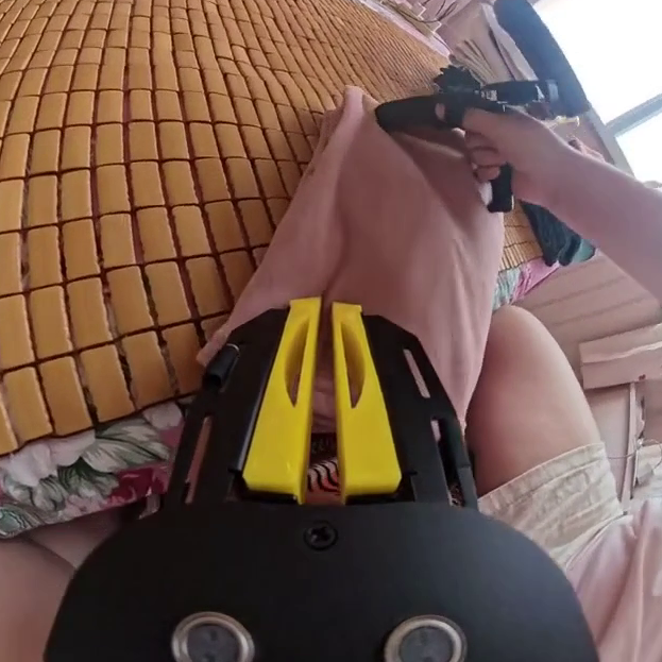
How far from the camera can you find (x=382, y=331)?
0.348ft

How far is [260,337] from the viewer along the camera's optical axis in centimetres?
10.0

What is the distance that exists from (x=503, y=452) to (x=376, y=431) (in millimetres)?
294

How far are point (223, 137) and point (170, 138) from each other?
0.151ft

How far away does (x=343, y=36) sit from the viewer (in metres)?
0.390

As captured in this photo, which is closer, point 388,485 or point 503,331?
point 388,485

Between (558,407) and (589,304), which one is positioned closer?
(558,407)

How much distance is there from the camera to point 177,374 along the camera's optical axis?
0.159 metres

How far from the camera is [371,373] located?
9.0cm

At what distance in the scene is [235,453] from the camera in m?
0.068

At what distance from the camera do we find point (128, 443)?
143 millimetres

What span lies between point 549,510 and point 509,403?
0.448 feet

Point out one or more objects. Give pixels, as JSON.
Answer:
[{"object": "tan bamboo-tile mat", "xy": [31, 131]}, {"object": "pink shirt", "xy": [387, 226]}, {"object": "floral sheet", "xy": [63, 471]}]

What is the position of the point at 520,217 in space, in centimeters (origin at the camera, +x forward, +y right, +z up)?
(62.9, 47.9, 27.6)

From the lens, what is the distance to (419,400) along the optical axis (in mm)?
82

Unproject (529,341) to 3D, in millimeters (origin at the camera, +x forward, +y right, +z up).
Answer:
(366, 277, -20)

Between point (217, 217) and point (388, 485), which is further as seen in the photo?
point (217, 217)
